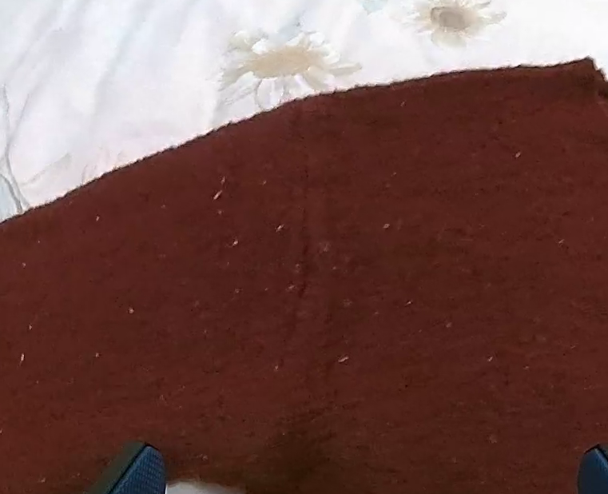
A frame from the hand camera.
The distance between the lens and point (97, 77) is 13 inches.
The range from the camera to point (482, 460) is 7 inches.
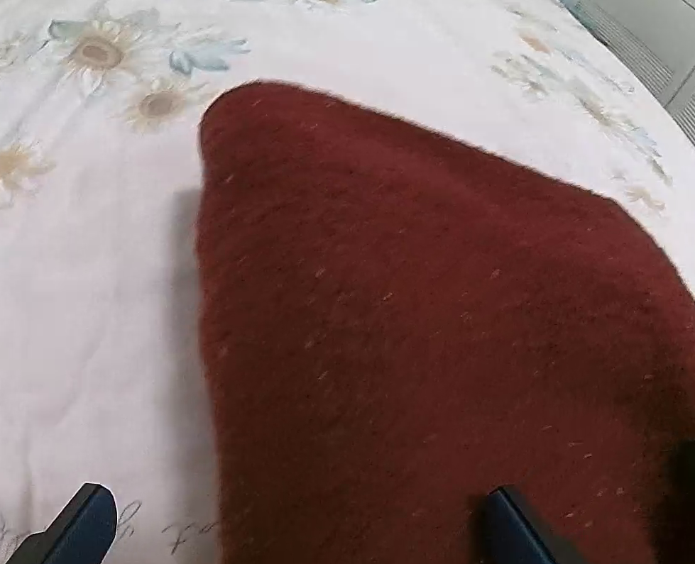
The distance between the lens and point (86, 429) is 5 inches.
The range from the camera to point (358, 1) is 18 inches.
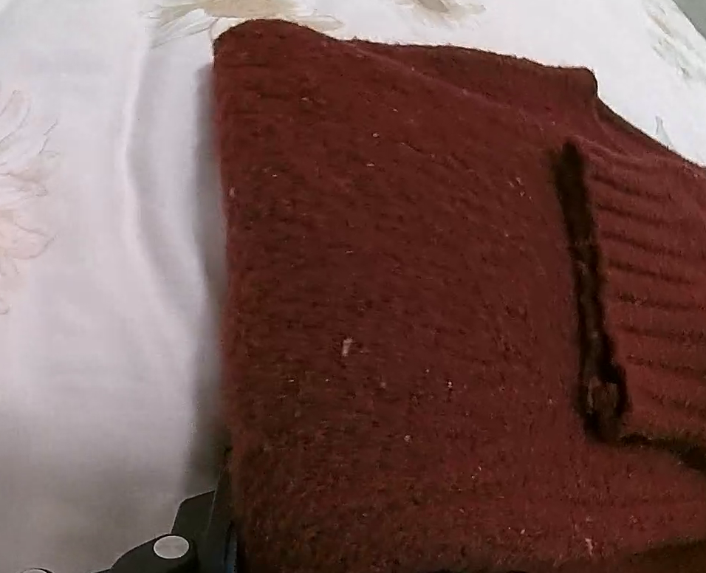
The distance between the lens and point (345, 560) is 3 inches.
The range from the camera to point (160, 401) is 4 inches.
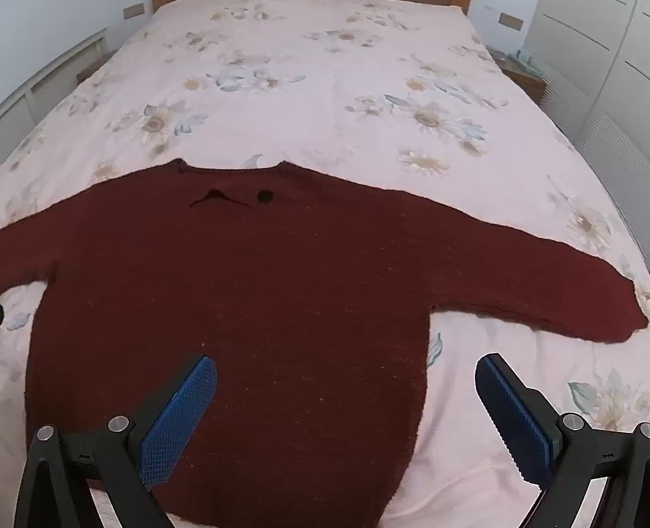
The distance between the lens and point (337, 244) is 14 inches.
The range from the camera to point (570, 123) is 44 inches.
